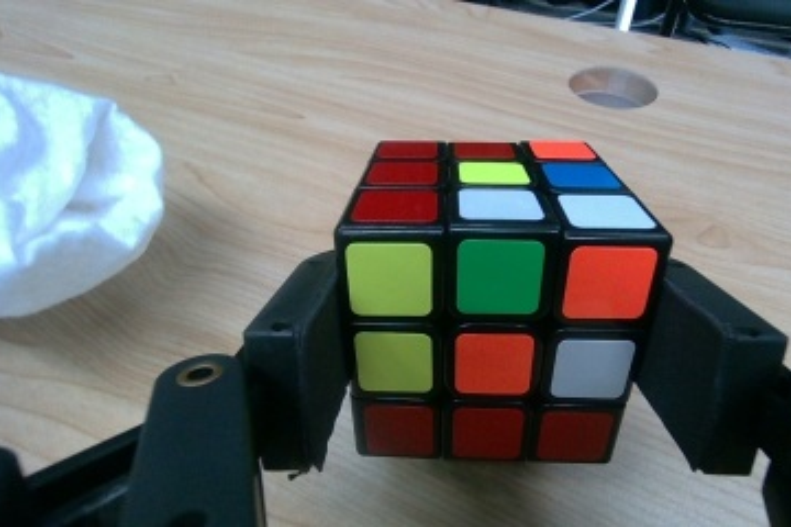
Input: I'm curious how wide the multicoloured plastic puzzle cube at (504, 247) is. (in inches) Reply in plain English.
Output: About 2.1 in, judging by the image.
Input: Say how far the multicoloured plastic puzzle cube at (504, 247) is from the wipe at (67, 159). (in inches) Reply in plain English.
Output: Around 4.6 in.
Input: Find the depth of the wipe at (67, 159). (in inches) Reply in plain English.
Output: Estimated at 4.7 in.
